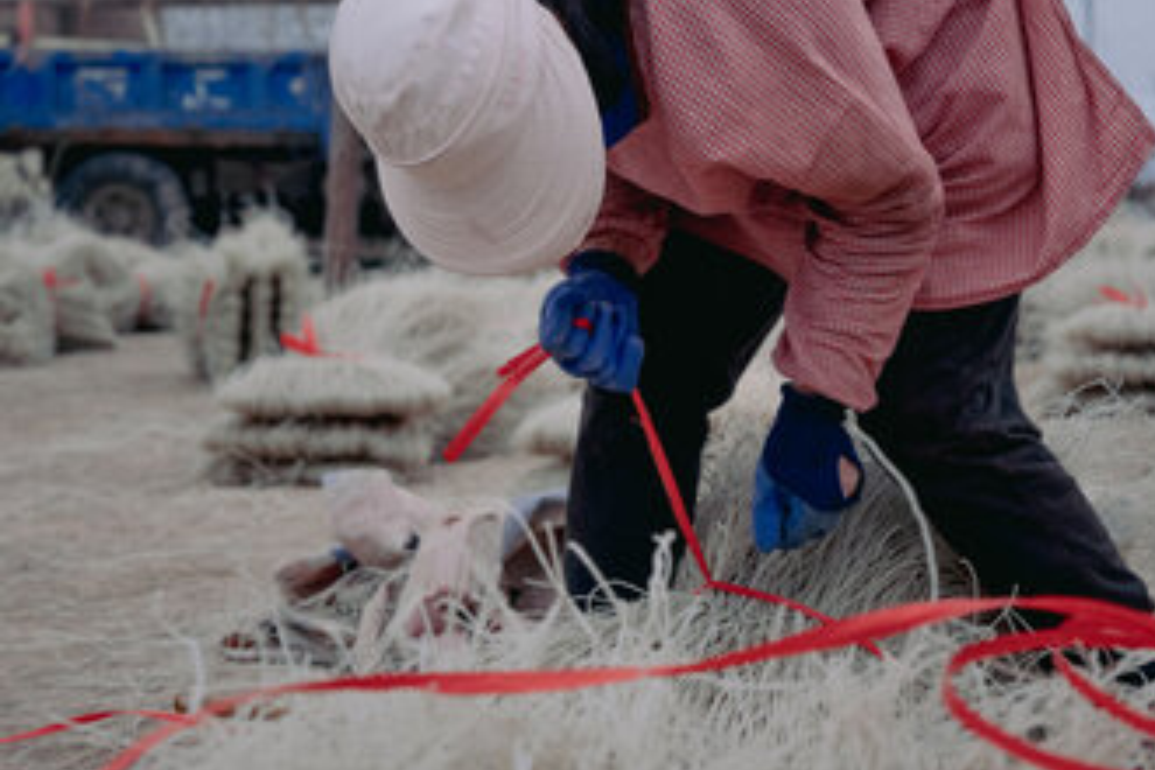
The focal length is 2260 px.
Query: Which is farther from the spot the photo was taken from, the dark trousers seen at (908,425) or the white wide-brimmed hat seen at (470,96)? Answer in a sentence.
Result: I think the dark trousers.
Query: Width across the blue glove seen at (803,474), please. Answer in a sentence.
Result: It's about 0.11 meters across.
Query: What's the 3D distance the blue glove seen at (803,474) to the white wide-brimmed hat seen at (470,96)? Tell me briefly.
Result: About 0.55 meters, straight-line.
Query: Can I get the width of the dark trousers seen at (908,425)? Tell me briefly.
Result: 0.41 meters wide.
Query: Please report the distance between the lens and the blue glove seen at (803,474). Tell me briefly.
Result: Depth: 2.30 meters.
